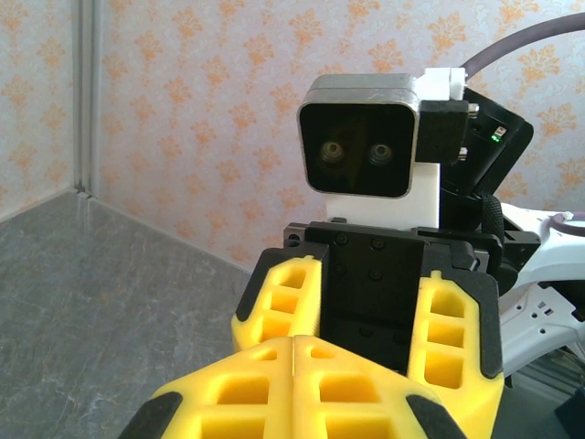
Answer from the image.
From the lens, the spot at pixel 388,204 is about 0.163 m away.
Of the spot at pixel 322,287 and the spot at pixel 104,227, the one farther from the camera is the spot at pixel 104,227.
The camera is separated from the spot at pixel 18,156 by 0.686 m.
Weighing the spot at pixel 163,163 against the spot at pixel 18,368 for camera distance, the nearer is the spot at pixel 18,368.
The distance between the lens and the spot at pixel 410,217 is 0.163 m.
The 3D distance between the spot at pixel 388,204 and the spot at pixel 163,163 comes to 0.725 m.
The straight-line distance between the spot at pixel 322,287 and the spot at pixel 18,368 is 0.510 m.
